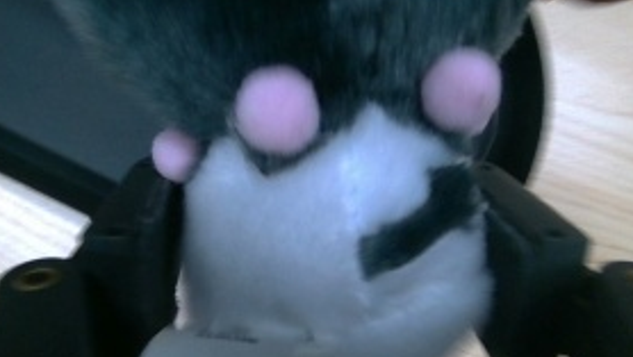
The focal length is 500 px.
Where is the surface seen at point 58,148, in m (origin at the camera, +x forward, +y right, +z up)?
(0.196, -0.107, 0.012)

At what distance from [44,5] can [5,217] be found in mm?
90

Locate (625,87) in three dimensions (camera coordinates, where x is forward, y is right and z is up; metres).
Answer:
(0.216, 0.127, 0.038)

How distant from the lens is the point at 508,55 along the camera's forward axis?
20.1 cm

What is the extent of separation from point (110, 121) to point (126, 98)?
0.038 ft

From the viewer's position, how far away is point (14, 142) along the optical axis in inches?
7.65

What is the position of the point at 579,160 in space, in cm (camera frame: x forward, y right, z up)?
(21.6, 10.8, 0.8)

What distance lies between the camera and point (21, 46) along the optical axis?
193 millimetres

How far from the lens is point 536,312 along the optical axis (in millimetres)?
75

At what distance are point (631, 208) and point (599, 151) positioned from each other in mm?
27

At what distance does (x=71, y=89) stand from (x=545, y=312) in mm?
188

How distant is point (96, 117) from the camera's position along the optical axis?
196 mm

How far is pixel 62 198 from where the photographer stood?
19.3cm

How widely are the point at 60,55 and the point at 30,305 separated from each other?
16.5 centimetres

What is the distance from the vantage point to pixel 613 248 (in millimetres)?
218

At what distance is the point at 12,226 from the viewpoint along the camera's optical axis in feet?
0.65

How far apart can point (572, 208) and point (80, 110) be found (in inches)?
8.20

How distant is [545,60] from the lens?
182 millimetres
